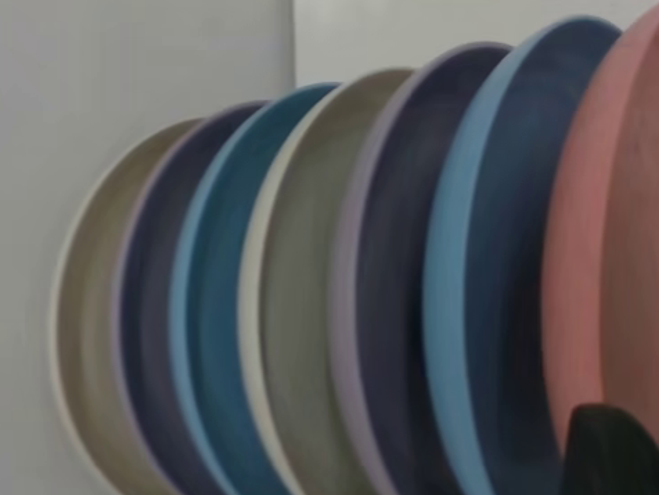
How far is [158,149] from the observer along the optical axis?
38.2 cm

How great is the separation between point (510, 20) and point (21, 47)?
0.238 metres

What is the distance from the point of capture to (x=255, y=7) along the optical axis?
476 millimetres

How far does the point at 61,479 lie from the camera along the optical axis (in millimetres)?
355

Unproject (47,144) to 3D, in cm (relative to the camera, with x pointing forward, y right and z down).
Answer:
(35.7, -11.7, -4.3)

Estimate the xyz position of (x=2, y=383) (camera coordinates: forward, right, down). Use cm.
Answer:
(33.4, -12.8, 5.3)

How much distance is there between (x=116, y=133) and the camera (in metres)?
0.388

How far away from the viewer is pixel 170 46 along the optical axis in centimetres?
42.1

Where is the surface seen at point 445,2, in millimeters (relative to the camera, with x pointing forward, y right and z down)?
(463, 62, -132)

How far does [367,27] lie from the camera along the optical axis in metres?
0.492

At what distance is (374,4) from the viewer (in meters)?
0.490

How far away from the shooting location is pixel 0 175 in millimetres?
338

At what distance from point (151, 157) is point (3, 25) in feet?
0.256

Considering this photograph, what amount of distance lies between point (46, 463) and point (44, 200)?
0.357 ft

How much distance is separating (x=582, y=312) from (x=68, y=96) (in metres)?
0.252

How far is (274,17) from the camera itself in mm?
490
